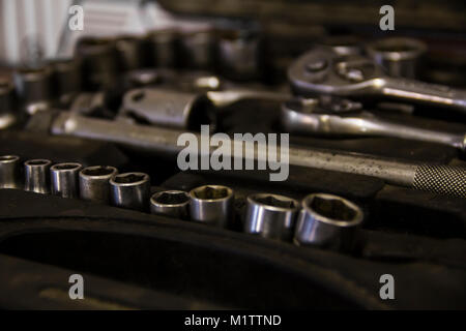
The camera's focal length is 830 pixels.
Question: Find the distance between the ratchet head at (335, 73) and the camera.
Answer: 31.7 centimeters, roughly.

Question: Please estimate how far the hex socket at (327, 222) lies from the socket opening at (332, 208).
Answer: About 1.2 centimeters.

Question: Compute the depth of the socket opening at (332, 208) in camera coordinates.
Answer: Maybe 23.7 centimeters.

Question: Would the point at (50, 183) be farther from the viewpoint than the hex socket at (327, 222)? True or false?
Answer: True

Question: Distance of the point at (377, 201) from the lens?
Answer: It's roughly 25.6 centimeters from the lens.

Question: From the camera, how far is the point at (47, 90)?
Answer: Depth: 36.8 centimeters.

Question: Give the 3D distance separating the ratchet head at (335, 73) and the point at (277, 233).
Answer: Somewhere around 10.2 centimeters.

